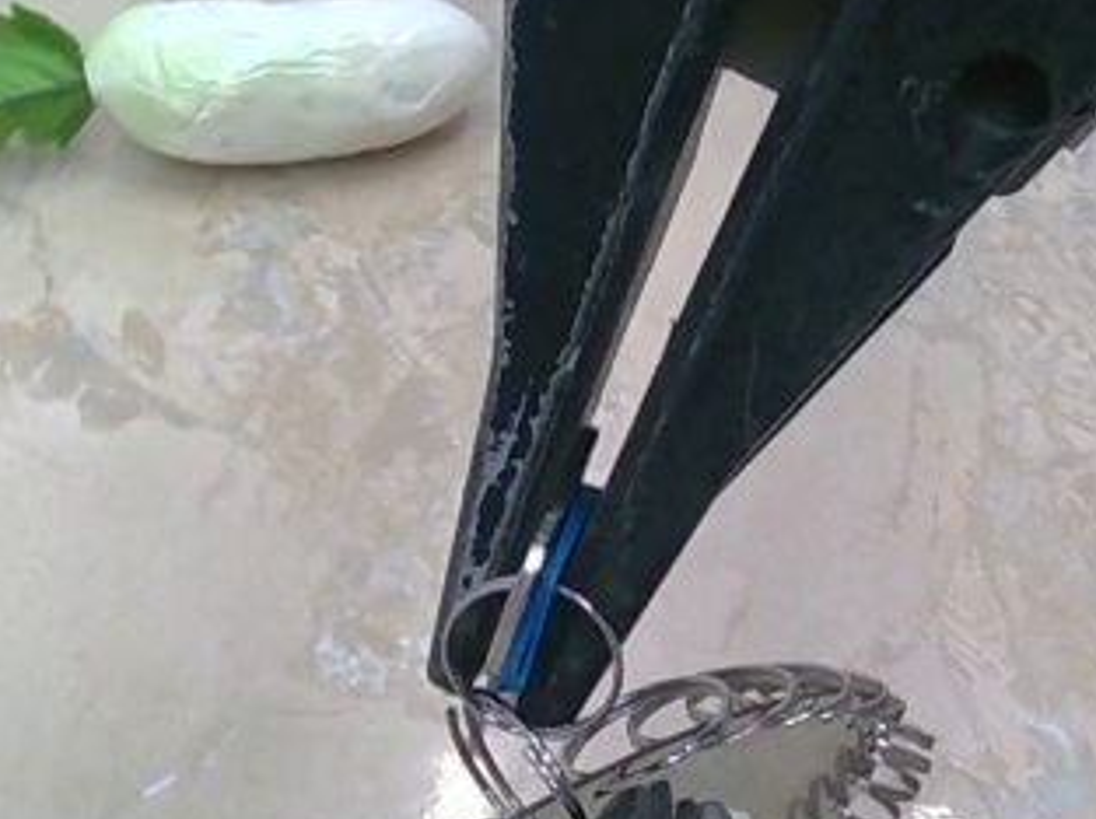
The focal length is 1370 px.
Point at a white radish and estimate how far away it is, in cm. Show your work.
Position in the image: (330, 75)
Opposite edges: (285, 1), (290, 162)
Size in the image = √((290 - 285)² + (162 - 1)²) = 161 px
True size ≈ 5.1 cm
Depth = focal length · true size / size in the image = 1370 · 5.1 / 161 = 43.4 cm
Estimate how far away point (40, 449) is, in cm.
40.3
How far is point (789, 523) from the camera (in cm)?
42.7
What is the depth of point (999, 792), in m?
0.389
